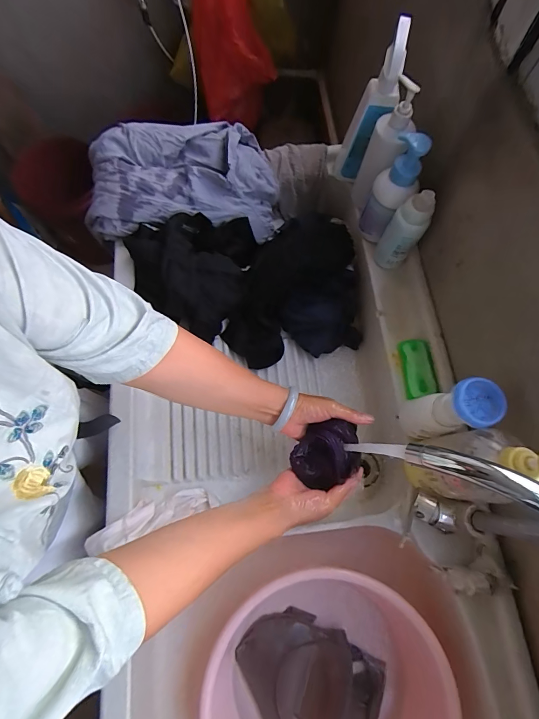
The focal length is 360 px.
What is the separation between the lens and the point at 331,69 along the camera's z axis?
1291 millimetres

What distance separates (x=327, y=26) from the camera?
1.18 metres

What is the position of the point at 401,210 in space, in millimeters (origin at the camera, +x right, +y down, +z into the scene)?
(218, -246, 589)

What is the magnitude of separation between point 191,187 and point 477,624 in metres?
0.86

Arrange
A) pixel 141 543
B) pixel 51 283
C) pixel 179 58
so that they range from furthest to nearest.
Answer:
pixel 179 58 > pixel 141 543 > pixel 51 283

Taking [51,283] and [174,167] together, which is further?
[174,167]

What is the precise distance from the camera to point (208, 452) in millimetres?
625

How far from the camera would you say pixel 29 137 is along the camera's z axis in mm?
1367

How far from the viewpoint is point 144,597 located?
12.92 inches

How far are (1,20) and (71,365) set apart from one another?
59.77 inches

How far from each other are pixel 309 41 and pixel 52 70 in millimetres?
912

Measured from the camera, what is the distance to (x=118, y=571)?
334mm

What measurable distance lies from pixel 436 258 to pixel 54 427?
2.056 ft

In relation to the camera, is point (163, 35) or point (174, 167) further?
point (163, 35)

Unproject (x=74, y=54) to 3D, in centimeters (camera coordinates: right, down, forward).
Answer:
(-65.9, -103.3, 120.3)

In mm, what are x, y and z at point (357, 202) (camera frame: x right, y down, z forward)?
(186, -331, 749)

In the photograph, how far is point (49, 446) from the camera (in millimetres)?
332

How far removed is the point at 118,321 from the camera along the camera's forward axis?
0.35 m

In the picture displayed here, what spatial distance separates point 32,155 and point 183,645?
66.58 inches

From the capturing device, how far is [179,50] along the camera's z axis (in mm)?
1123

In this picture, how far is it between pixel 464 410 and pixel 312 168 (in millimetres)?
590

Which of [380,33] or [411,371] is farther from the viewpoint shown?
[380,33]

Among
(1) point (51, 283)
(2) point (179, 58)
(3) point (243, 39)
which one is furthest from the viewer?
(2) point (179, 58)
